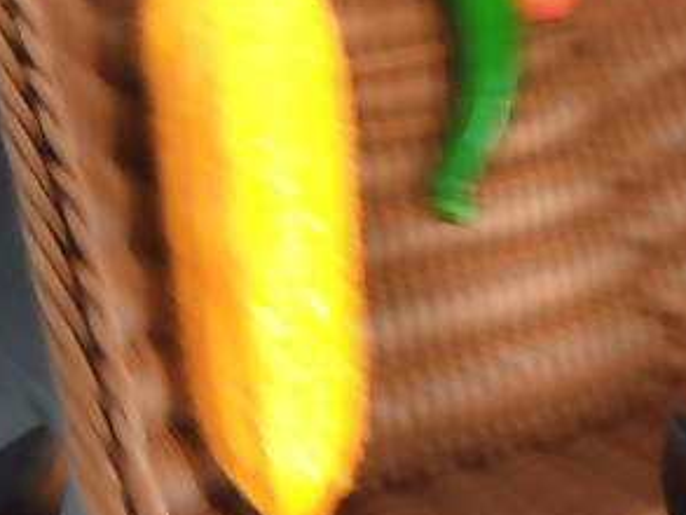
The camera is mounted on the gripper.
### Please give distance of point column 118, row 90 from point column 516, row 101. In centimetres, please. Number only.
11.2

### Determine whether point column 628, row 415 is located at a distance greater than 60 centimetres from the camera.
no

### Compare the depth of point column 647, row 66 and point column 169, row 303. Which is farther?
point column 647, row 66

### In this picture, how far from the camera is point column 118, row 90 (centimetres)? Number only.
26.5

